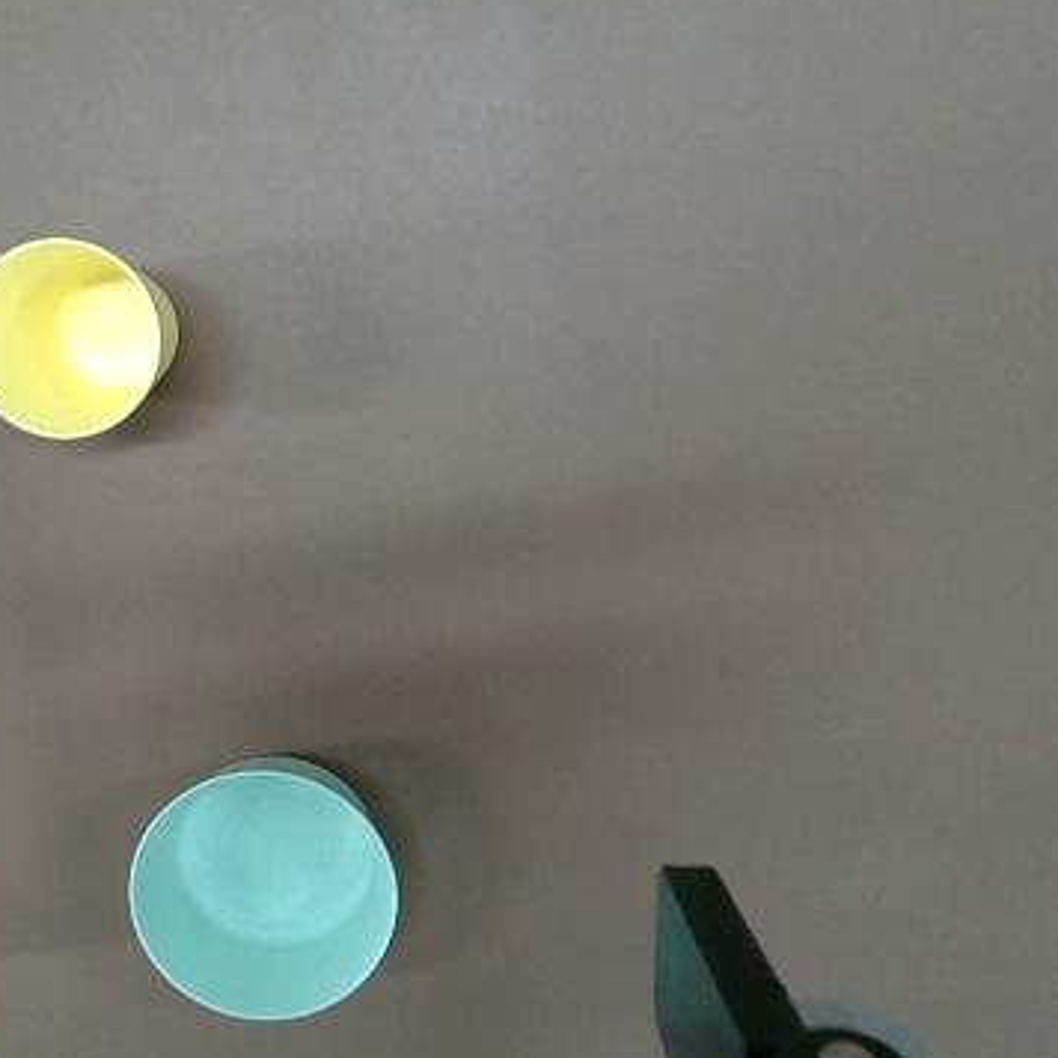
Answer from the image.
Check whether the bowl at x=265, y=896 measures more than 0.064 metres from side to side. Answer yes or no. yes
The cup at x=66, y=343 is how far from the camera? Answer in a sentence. In camera coordinates, the cup at x=66, y=343 has a depth of 522 millimetres.
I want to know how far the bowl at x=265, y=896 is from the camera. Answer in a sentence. The bowl at x=265, y=896 sits 565 millimetres from the camera.
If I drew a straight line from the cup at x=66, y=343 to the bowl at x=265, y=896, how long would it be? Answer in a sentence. The direct distance between the cup at x=66, y=343 and the bowl at x=265, y=896 works out to 284 millimetres.
